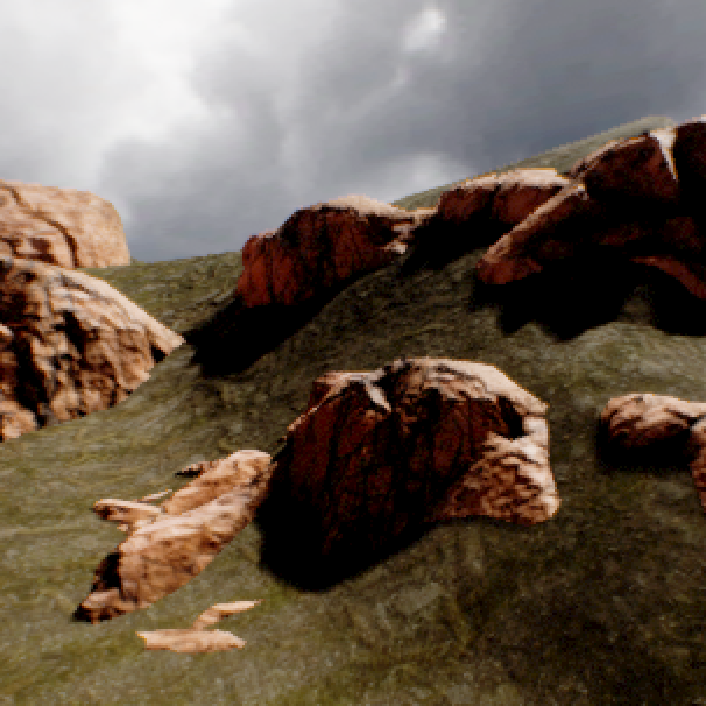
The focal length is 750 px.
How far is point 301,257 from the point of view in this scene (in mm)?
28321

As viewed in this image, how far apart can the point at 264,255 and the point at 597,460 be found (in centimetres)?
1887

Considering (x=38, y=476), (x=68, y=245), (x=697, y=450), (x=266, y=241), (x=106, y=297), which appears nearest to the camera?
(x=697, y=450)

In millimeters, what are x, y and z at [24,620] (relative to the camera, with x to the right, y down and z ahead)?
(-6264, 5194, 14229)

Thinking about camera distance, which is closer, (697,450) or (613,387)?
(697,450)

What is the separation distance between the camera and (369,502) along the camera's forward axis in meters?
15.0

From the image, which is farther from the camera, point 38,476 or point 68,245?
point 68,245

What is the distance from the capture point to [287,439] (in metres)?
18.3

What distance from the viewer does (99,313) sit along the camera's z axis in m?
26.8

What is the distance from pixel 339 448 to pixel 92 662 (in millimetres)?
6513

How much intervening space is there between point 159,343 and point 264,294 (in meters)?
4.36

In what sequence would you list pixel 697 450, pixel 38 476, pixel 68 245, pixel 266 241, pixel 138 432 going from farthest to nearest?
pixel 68 245
pixel 266 241
pixel 138 432
pixel 38 476
pixel 697 450

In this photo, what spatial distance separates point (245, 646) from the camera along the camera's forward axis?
42.4 ft

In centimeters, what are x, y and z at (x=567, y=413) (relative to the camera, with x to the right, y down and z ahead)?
(457, 134, 1551)

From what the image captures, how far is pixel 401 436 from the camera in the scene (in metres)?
15.6

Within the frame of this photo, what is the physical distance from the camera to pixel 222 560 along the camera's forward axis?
15.7 m

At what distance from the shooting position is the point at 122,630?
13789 mm

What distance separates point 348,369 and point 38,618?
35.2ft

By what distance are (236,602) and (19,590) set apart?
15.3ft

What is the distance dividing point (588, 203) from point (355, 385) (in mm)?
9047

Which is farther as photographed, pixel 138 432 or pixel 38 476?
pixel 138 432

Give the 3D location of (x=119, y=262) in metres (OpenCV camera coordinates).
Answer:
(-17.59, -6.47, 60.00)

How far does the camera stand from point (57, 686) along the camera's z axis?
12.4 metres
